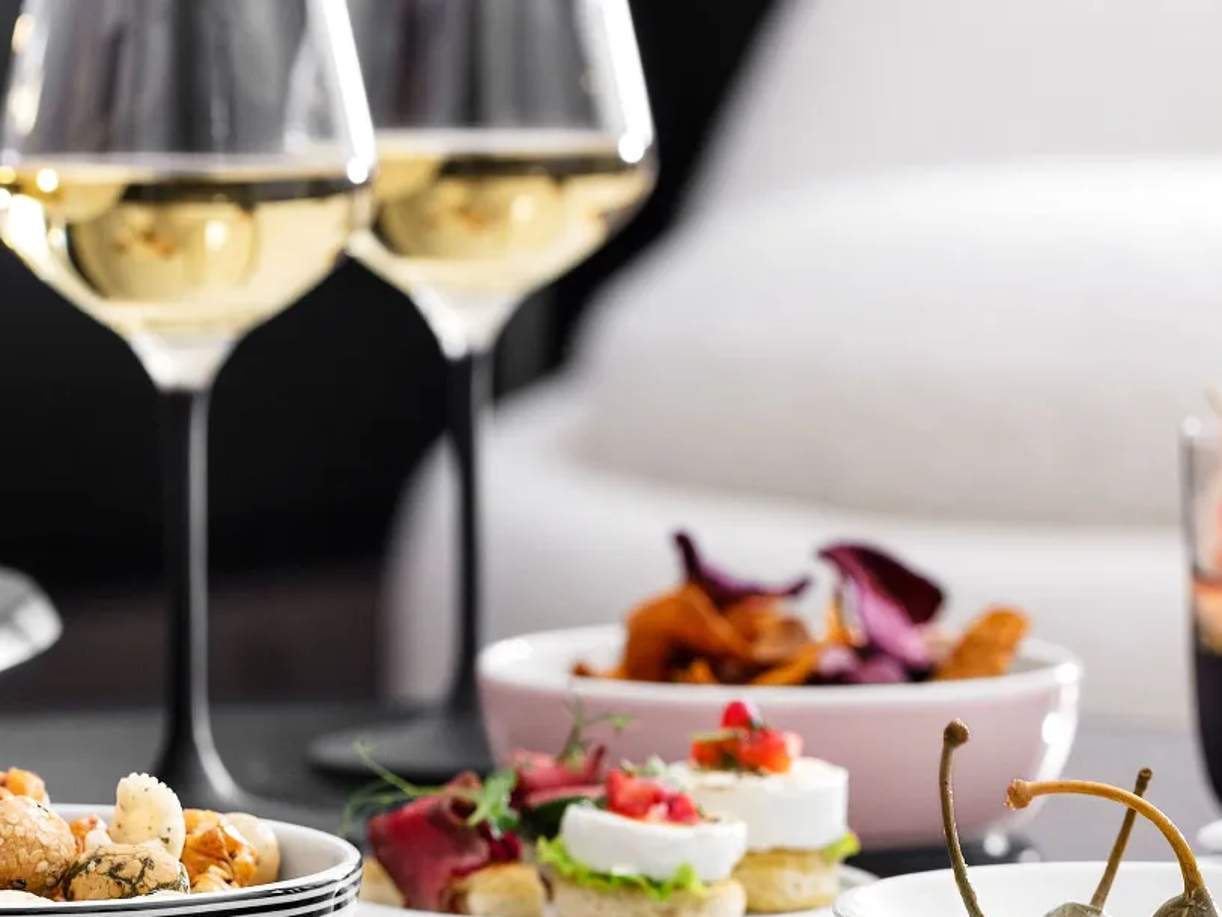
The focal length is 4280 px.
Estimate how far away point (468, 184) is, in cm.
136.4
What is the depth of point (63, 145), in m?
1.163
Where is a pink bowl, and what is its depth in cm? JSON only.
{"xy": [823, 723], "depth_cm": 111.3}
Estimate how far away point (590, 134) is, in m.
1.372
